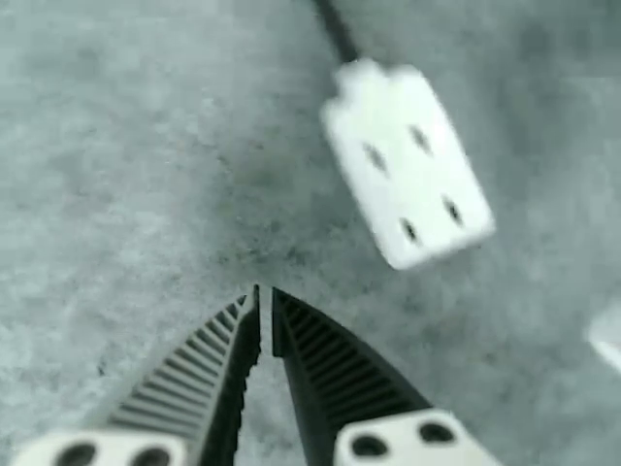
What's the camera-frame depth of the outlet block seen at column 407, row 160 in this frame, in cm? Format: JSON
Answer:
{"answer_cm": 11.8}
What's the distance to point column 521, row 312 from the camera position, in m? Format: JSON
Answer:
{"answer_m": 0.137}
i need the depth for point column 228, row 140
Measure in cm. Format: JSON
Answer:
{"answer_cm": 14.0}
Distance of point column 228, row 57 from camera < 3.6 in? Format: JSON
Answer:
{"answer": false}
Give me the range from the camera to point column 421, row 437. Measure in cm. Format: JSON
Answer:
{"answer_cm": 7.4}
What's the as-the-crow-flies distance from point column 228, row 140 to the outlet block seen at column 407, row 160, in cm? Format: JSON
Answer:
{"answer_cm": 5.7}
